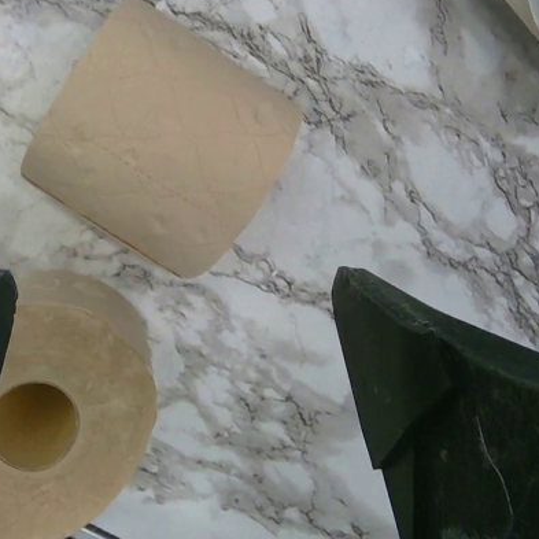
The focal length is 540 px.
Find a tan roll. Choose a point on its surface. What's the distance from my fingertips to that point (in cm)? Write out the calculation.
Where the fingertips would meet: at (174, 278), depth ≈ 14.9 cm
Tan roll: at (163, 141), depth ≈ 24.8 cm
Ahead = object depth - fingertip depth = 24.8 - 14.9 = 9.9 cm
Right of the fingertips ≈ -0.9 cm
Down from the fingertips ≈ -5.0 cm
Total distance = sqrt(ahead^2 + right^2 + down^2) = sqrt(9.9^2 + (-0.9)^2 + (-5.0)^2) = 11.1 cm
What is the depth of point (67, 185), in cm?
26.2
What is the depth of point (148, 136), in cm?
24.6
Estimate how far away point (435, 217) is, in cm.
38.9
